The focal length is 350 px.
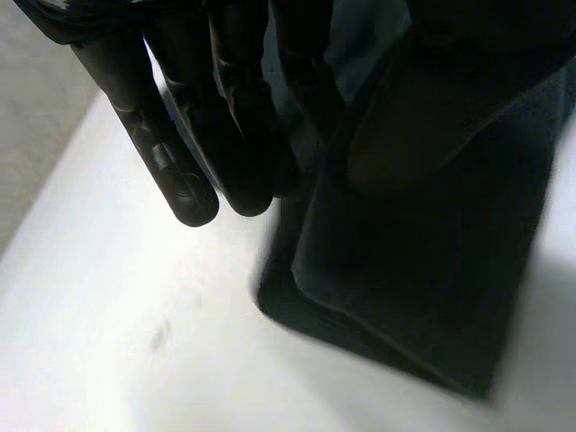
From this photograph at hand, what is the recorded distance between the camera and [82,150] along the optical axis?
638mm

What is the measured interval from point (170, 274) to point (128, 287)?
69mm

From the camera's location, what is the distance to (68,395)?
0.363 m

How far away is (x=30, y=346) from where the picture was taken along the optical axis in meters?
0.452

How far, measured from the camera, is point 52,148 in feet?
2.257

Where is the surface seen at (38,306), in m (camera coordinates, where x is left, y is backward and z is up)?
(0.347, -0.484, -0.121)

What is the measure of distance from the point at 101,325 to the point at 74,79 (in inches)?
20.70

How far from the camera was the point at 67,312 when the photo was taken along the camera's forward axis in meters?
0.432

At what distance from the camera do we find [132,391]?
31.3 cm

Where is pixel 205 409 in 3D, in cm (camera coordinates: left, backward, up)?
(6.3, -26.4, -14.3)

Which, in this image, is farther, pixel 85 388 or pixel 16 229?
pixel 16 229

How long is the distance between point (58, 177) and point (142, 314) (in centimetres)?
44.8

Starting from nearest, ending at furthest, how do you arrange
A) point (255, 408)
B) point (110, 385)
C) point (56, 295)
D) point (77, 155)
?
point (255, 408)
point (110, 385)
point (56, 295)
point (77, 155)

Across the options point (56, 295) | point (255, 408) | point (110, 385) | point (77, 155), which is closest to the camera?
point (255, 408)

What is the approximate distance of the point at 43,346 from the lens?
43.3 centimetres

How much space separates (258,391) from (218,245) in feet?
0.435

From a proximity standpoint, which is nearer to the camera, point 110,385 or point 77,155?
point 110,385

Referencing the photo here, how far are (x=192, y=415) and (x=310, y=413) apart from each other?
0.101 meters

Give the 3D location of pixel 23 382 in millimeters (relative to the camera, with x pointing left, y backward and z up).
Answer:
(322, -425, -198)

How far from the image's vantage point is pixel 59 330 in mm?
425

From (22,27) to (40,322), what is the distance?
19.80 inches

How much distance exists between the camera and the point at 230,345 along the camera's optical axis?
0.902ft

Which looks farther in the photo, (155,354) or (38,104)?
(38,104)
